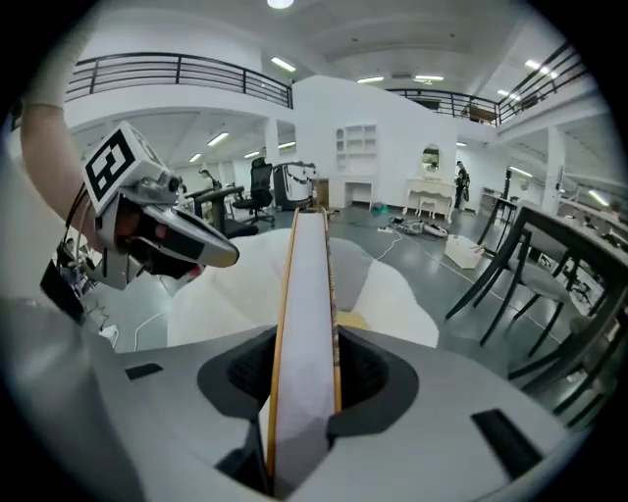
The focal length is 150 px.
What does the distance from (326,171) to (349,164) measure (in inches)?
25.20

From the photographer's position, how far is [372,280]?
1.891 feet

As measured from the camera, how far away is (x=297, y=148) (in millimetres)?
3658

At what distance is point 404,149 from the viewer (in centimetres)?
244.6

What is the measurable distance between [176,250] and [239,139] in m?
6.166

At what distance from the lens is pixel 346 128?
2733 millimetres

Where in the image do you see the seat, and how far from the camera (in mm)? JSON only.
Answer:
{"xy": [225, 284], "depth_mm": 416}

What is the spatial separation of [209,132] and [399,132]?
4885mm

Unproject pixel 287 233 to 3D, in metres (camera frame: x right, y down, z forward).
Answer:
(-0.102, -0.081, 0.612)

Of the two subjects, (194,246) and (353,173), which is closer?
(194,246)

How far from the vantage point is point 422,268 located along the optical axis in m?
1.158

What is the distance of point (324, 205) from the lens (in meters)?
3.554

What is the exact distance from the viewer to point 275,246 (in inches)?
22.30

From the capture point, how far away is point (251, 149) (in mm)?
5683

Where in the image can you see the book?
[308, 264]

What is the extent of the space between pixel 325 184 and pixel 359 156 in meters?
1.053

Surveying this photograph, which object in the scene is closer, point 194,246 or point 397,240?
point 194,246

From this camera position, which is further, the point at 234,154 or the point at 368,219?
the point at 234,154

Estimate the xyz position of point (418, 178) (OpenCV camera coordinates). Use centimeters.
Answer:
(228.1, -158.1, 254.4)
